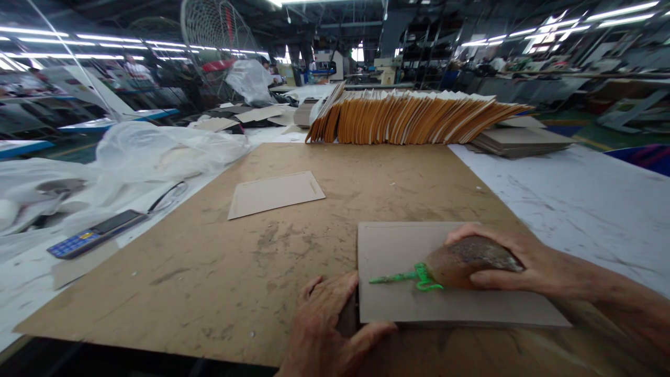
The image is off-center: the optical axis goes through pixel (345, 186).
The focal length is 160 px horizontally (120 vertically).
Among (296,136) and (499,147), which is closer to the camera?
(499,147)

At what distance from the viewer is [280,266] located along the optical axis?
267mm

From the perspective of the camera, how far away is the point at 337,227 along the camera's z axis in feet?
1.08

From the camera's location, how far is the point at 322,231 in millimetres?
320

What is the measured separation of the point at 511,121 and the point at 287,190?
0.92 meters

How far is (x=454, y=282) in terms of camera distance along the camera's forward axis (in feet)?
0.56

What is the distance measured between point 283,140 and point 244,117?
0.42 metres

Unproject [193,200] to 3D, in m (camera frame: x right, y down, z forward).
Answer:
(-0.387, 0.049, 0.418)

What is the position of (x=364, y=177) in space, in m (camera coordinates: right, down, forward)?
(0.056, -0.034, 0.466)

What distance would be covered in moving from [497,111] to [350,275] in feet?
2.39

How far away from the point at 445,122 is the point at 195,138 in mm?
794

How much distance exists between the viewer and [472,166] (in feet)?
1.66

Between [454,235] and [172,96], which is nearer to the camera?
[454,235]

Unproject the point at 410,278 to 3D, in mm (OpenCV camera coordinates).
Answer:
(80, 150, 201)

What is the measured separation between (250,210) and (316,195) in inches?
6.01

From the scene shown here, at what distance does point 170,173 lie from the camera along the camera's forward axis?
19.00 inches

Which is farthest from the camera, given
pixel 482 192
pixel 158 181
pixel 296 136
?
pixel 296 136

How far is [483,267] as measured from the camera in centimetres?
15.8

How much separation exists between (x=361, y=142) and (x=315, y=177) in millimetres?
306

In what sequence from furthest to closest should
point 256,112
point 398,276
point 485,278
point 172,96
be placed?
point 172,96 → point 256,112 → point 398,276 → point 485,278

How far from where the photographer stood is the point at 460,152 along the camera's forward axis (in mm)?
581

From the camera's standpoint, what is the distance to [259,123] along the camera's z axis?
0.90 meters
